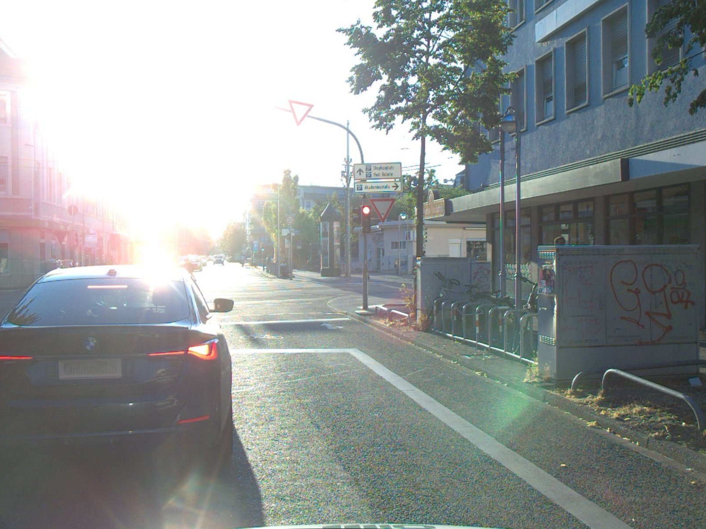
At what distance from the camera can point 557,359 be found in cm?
892

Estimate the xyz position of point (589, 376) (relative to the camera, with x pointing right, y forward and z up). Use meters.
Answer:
(2.94, 8.94, -1.34)

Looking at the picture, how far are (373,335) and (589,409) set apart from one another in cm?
800

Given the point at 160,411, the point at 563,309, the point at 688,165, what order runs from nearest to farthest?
the point at 160,411 → the point at 563,309 → the point at 688,165

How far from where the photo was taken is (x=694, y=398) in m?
6.78

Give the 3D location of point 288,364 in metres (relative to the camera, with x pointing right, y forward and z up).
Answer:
(-0.96, 10.62, -1.42)

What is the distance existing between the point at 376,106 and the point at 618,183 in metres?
5.69

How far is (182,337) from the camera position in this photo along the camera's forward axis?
4.62m

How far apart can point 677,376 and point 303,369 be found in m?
4.94

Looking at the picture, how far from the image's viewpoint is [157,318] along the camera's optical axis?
4712 millimetres

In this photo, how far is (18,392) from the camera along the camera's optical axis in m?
4.42

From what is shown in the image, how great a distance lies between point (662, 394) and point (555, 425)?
1477mm

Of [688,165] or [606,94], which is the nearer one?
[688,165]

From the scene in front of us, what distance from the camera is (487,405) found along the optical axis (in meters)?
7.72

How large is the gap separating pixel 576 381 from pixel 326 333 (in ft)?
24.6

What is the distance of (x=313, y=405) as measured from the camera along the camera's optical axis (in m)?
7.58

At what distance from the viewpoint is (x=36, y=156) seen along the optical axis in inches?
1624

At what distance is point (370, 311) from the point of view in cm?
2076

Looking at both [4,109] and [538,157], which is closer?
[538,157]

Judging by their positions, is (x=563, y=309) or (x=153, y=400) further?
(x=563, y=309)

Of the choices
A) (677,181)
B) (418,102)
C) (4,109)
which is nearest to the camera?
(677,181)

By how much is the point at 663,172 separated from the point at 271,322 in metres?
9.53

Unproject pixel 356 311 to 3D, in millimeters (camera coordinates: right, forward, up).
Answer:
(101, 20981, -1301)
